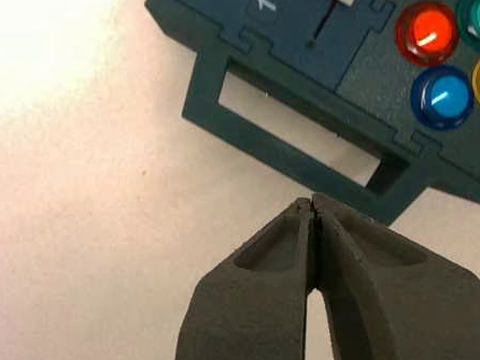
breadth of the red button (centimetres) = 3
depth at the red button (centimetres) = 23
